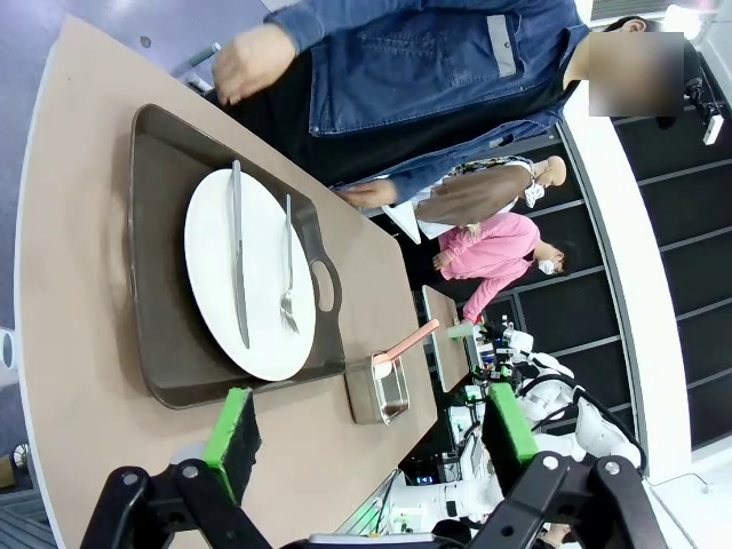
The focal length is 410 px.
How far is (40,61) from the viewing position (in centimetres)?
96.2

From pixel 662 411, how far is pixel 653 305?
1.13m

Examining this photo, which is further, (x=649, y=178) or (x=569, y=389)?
(x=649, y=178)

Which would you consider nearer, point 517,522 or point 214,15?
point 517,522

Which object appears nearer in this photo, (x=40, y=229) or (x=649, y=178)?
(x=40, y=229)

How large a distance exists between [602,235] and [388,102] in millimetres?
4102

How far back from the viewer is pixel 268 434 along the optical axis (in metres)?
0.45

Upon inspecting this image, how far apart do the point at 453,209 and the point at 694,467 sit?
410.1cm

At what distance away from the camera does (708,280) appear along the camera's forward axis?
333.5 centimetres

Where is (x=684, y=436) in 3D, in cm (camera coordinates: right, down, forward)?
(341.2, 166.2, 328.0)

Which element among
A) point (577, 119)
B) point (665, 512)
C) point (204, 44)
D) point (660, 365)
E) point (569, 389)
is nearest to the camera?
point (569, 389)

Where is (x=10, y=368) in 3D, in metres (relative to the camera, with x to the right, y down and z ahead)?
(-0.243, 0.060, 0.205)

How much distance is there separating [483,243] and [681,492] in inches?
139.02

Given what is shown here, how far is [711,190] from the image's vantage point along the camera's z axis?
3.34 meters

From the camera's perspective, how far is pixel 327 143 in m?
0.76

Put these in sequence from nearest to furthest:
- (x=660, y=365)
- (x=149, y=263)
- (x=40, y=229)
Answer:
(x=40, y=229), (x=149, y=263), (x=660, y=365)

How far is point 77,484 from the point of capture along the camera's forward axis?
0.21 meters

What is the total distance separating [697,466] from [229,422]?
17.002 ft

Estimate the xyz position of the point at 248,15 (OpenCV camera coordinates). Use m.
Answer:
(-0.852, -1.939, 2.525)

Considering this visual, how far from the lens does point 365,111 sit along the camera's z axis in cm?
71.3

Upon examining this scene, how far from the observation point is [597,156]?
12.798ft

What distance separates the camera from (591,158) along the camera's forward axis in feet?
12.88

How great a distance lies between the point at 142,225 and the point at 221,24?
2.49 m
